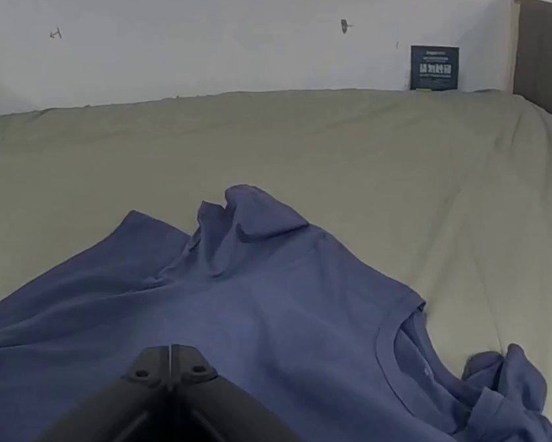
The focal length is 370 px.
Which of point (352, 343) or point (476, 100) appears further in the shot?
point (476, 100)

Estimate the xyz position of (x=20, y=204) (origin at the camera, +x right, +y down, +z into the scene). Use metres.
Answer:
(-0.479, -0.026, 0.593)

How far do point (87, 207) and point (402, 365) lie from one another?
0.535 meters

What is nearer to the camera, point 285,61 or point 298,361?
point 298,361

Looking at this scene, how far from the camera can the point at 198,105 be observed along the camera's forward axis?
3.334 feet

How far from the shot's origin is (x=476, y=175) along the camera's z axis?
2.089ft

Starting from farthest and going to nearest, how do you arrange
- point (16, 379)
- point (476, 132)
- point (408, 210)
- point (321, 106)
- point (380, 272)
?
point (321, 106), point (476, 132), point (408, 210), point (380, 272), point (16, 379)

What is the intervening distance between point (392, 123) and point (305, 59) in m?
0.442

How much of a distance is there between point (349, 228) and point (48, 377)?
1.396ft

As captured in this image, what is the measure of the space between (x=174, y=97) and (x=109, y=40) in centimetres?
30.4

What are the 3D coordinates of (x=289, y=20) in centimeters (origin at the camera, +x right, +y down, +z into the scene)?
(7.1, -61.2, 106.5)

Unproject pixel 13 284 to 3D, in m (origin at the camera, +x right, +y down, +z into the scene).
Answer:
(-0.360, 0.097, 0.429)

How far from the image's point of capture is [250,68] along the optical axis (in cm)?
114.9

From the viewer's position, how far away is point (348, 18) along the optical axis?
1.060 m

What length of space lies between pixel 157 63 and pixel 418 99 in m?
0.828

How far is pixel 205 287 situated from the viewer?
16.70 inches

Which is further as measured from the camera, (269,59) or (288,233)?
(269,59)

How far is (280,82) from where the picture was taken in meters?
1.174

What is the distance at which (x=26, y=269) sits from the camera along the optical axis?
452 mm

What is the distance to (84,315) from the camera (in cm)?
37.7

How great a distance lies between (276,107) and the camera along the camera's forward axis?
96.3cm

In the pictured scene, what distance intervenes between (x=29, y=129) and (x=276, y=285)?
0.969 m

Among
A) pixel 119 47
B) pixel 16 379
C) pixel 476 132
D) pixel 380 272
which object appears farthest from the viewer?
pixel 119 47
